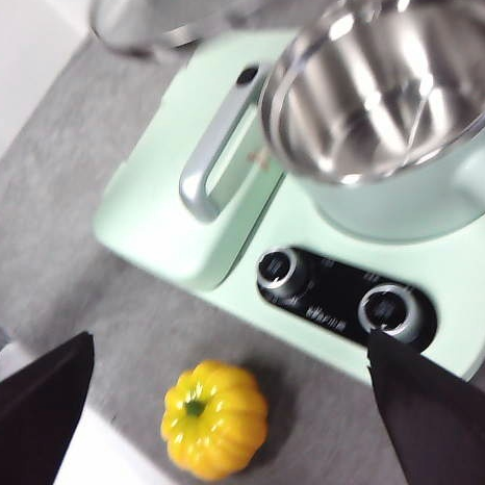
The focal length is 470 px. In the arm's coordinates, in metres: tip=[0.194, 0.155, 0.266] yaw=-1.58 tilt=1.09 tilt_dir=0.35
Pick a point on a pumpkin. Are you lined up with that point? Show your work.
Pumpkin: pixel (212, 419)
Going straight down, the gripper lands at: (450, 473)
Error right in the image ≈ -0.140 m
Error up in the image ≈ 0.038 m
Image right, in the arm's axes = (cos(yaw), sin(yaw)) = (cos(-1.58), sin(-1.58)) = (-0.009, -1.000)
Image up, in the arm's axes = (-sin(yaw), cos(yaw)) = (1.000, -0.009)
Move = error right * image right + error up * image up = -0.140 * (-0.009, -1.000) + 0.038 * (1.000, -0.009) = (0.039, 0.140) m
Goal = tip + move = (0.194, 0.155) + (0.039, 0.140) = (0.233, 0.295) m
Distance to move = sqrt(0.039^2 + 0.140^2) = 0.145 m
Lined up (within 0.02 m)? 0.145 >= 0.02, so no
